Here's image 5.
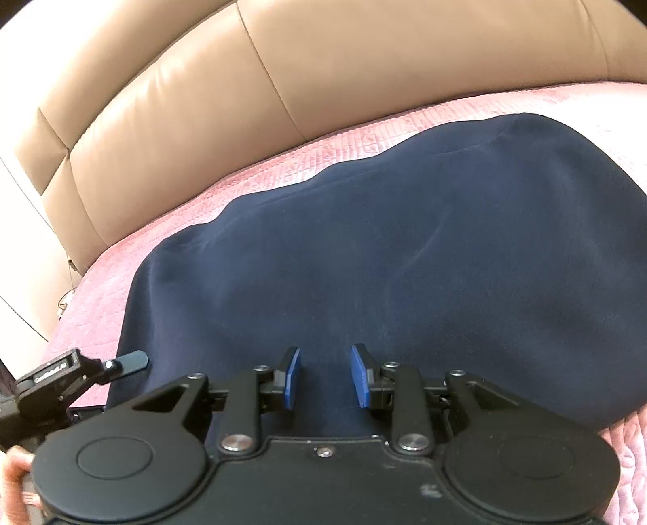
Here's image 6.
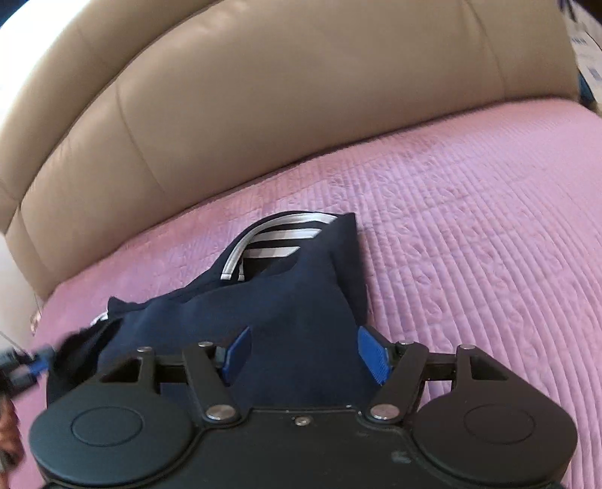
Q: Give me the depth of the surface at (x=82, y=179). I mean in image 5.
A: 589 mm
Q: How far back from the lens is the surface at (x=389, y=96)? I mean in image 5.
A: 427 mm
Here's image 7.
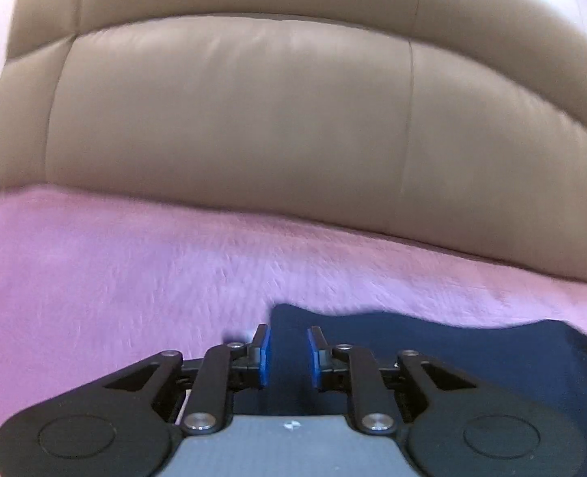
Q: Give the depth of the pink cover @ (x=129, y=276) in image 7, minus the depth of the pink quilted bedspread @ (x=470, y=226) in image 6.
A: 47 mm
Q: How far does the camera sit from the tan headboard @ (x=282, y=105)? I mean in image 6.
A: 388 mm
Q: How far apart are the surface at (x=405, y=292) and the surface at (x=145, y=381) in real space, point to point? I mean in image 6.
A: 217 mm
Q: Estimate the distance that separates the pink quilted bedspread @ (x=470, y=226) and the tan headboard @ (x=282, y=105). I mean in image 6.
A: 324 mm
